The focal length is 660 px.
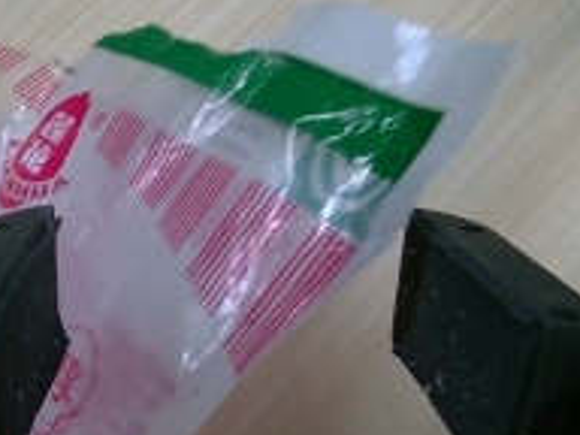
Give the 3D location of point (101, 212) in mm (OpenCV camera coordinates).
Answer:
(-35, -1, 117)

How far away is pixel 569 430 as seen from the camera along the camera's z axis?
7.7 cm

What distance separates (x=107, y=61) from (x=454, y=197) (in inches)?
3.52

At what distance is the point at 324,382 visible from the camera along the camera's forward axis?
15.0 cm

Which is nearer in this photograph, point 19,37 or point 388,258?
point 388,258

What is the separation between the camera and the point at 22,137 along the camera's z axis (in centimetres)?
13.6

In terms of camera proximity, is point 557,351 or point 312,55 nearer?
point 557,351

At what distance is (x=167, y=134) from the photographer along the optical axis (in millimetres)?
116

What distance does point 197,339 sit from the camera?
9.6cm

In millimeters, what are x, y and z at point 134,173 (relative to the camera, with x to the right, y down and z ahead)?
(-28, -8, 116)

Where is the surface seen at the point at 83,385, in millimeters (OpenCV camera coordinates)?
(-34, 27, 102)

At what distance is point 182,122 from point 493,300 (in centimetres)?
6.0

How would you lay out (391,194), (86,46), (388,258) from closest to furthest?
(391,194)
(388,258)
(86,46)

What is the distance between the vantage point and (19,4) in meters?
0.215

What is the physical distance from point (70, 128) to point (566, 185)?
117 mm

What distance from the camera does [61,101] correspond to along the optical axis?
13.6 centimetres

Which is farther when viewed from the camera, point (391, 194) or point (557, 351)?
point (391, 194)

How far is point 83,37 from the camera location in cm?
20.5

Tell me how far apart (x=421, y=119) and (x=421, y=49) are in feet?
0.036

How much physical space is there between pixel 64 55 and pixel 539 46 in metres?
0.137

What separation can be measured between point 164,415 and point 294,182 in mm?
40

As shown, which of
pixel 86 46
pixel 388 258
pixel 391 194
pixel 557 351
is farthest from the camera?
pixel 86 46

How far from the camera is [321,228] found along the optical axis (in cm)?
9.9
